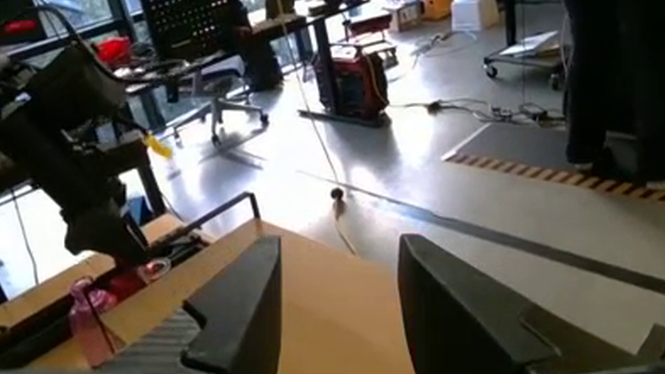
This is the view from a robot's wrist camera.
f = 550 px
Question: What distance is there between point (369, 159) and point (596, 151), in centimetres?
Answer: The distance separating point (369, 159) and point (596, 151) is roughly 108 cm.

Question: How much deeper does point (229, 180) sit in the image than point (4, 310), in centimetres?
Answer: The additional distance from the camera to point (229, 180), beyond point (4, 310), is 229 cm.

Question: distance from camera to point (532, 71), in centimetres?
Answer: Measured from the camera, point (532, 71) is 368 cm away.

